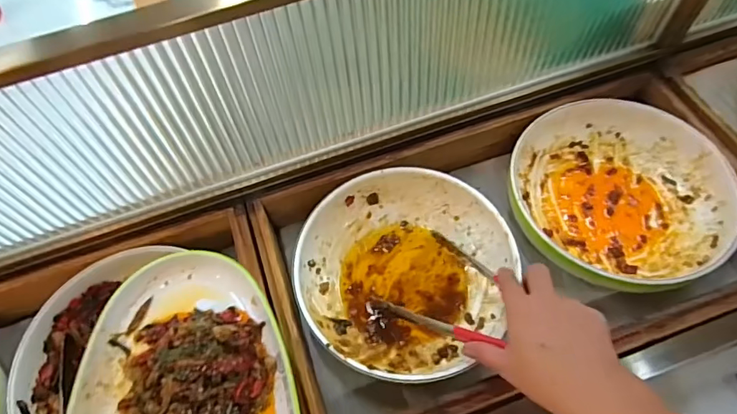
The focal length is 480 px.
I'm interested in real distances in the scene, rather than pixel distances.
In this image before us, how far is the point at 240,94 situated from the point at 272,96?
5.7 cm

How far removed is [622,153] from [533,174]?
12.6cm

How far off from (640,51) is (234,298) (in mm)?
597

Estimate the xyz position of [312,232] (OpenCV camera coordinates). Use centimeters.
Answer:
(-6.7, 3.1, 58.0)

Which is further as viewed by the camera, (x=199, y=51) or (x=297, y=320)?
(x=199, y=51)

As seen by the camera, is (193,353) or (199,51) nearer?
(193,353)

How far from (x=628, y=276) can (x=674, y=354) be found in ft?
0.955

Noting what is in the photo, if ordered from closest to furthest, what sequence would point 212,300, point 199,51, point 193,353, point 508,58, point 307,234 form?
1. point 193,353
2. point 212,300
3. point 307,234
4. point 199,51
5. point 508,58

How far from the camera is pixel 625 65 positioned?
658mm

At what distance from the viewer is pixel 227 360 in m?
0.410

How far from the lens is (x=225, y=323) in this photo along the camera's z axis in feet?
1.468

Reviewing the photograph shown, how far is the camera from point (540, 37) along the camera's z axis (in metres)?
0.849

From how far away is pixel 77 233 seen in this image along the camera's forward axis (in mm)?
548

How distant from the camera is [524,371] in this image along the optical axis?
39.3 cm

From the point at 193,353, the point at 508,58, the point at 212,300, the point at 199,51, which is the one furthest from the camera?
the point at 508,58

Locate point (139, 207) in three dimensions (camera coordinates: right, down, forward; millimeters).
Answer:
(-266, 1, 555)

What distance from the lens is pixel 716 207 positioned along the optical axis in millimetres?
584

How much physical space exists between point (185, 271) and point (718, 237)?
58.2 cm

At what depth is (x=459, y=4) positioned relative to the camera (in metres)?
0.765

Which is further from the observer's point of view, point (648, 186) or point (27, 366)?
point (648, 186)

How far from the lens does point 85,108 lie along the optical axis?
803 millimetres

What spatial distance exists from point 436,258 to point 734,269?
35.1 cm

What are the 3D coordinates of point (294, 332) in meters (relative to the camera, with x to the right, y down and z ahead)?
(-0.076, 0.128, 0.495)
